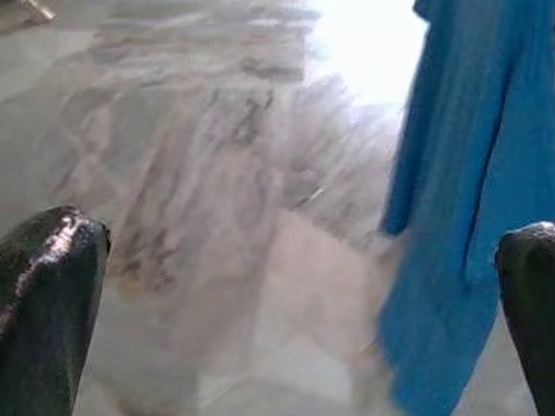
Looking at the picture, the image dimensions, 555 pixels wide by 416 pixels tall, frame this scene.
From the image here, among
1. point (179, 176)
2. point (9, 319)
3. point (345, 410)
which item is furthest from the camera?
point (179, 176)

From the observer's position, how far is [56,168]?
4.419 ft

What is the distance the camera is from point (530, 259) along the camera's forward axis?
93 mm

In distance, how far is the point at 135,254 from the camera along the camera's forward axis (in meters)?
1.141

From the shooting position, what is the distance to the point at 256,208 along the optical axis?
1.231 meters

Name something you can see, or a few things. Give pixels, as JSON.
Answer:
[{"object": "hanging blue garment", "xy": [483, 144]}]

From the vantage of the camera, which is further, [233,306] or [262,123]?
[262,123]

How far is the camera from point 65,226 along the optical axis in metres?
0.087

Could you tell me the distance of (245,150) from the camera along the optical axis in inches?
54.05

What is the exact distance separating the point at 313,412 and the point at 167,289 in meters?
0.341

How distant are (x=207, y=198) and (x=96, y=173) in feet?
0.895

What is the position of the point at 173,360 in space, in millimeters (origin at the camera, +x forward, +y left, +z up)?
(968, 167, -244)

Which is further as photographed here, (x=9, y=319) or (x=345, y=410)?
(x=345, y=410)

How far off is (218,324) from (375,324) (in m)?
0.259

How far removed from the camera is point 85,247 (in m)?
0.089

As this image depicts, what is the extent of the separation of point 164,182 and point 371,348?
1.886 feet

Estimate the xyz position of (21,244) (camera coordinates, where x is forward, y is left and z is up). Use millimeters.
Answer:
(78, 33, -5)

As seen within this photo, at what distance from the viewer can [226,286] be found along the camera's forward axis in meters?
1.080
